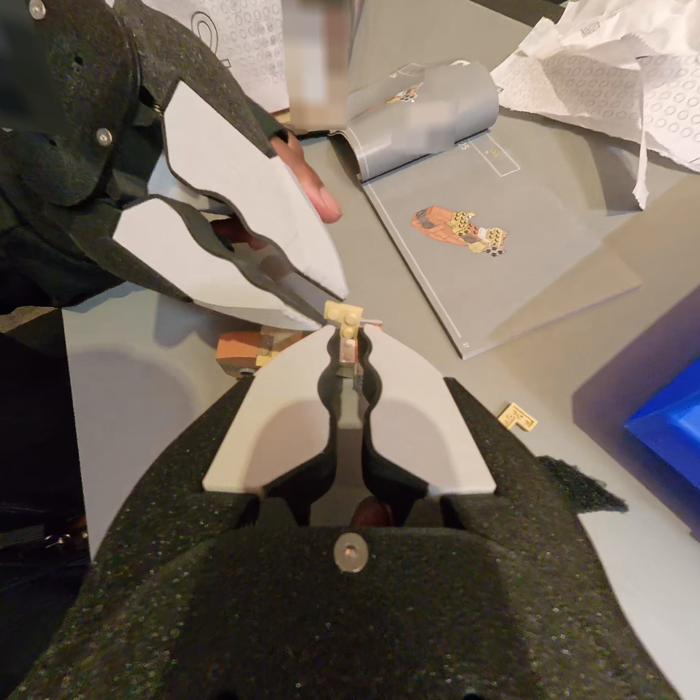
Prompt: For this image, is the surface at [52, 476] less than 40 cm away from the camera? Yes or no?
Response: Yes

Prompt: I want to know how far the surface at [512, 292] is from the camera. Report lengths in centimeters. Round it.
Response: Looks like 20 cm.

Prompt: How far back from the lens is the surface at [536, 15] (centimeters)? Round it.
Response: Roughly 33 cm from the viewpoint.

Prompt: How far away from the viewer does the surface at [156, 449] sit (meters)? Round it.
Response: About 0.20 m.

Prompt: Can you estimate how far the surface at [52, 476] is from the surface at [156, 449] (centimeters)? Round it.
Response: Roughly 6 cm.

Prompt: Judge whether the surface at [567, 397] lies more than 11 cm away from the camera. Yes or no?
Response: Yes

